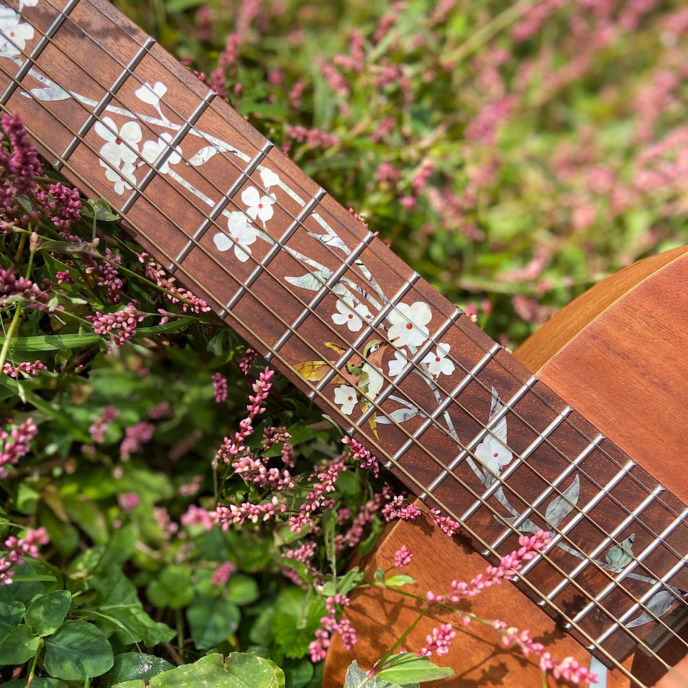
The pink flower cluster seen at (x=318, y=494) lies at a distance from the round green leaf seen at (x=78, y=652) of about 4 inches.
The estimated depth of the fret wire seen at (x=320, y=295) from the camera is 9 inches.
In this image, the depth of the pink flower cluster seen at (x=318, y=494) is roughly 9 inches.
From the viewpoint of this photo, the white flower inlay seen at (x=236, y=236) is 8 inches away.
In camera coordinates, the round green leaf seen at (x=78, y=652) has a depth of 9 inches.
